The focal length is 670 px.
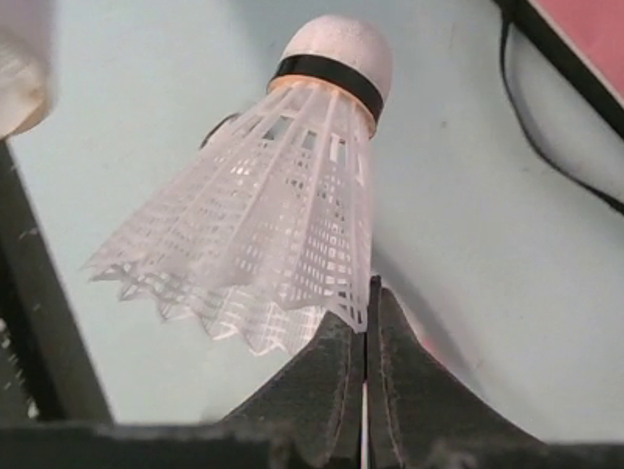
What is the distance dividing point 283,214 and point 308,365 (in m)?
0.044

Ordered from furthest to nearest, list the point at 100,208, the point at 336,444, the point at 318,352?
1. the point at 100,208
2. the point at 318,352
3. the point at 336,444

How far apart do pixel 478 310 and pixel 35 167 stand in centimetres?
28.1

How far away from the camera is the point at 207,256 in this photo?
131mm

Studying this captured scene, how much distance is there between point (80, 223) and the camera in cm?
41.7

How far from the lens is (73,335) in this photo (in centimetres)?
41.5

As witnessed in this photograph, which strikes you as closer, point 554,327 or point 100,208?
point 554,327

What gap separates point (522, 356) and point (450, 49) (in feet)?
0.624

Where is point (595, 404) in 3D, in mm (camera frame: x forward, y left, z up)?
(384, -167, -100)

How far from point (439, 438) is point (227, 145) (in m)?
0.089

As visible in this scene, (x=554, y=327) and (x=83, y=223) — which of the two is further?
(x=83, y=223)

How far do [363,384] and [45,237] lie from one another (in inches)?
14.40

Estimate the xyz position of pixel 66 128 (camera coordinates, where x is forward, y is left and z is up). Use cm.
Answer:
(42.1, 14.9, 6.5)

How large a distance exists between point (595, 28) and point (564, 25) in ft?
0.059

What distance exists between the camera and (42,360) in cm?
41.7

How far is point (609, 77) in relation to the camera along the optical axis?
0.379 metres

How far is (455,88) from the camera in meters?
0.403

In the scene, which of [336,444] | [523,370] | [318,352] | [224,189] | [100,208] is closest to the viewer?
[336,444]

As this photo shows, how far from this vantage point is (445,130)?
40.1 cm

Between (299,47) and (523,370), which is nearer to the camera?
(299,47)

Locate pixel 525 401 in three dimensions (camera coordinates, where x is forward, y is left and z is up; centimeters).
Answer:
(38.8, -12.6, -9.8)

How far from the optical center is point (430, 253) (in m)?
0.397

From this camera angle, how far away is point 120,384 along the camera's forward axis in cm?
40.8
